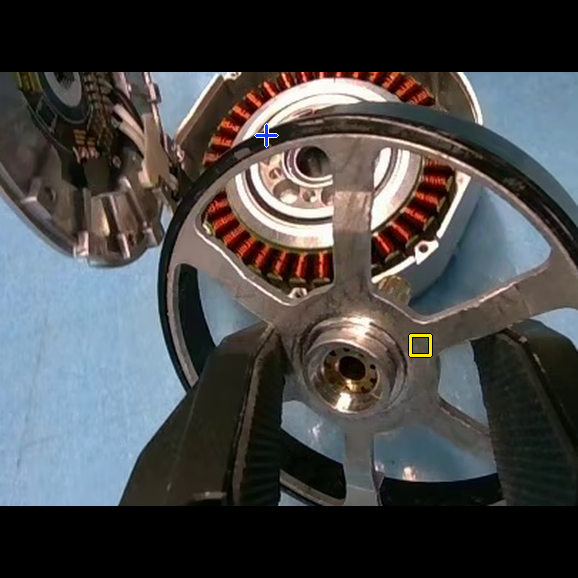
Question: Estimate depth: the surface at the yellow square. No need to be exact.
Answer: Approximately 0.09 m.

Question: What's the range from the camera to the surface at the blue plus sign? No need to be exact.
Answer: Approximately 0.10 m.

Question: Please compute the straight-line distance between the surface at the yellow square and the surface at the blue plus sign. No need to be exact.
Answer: Approximately 0.04 m.

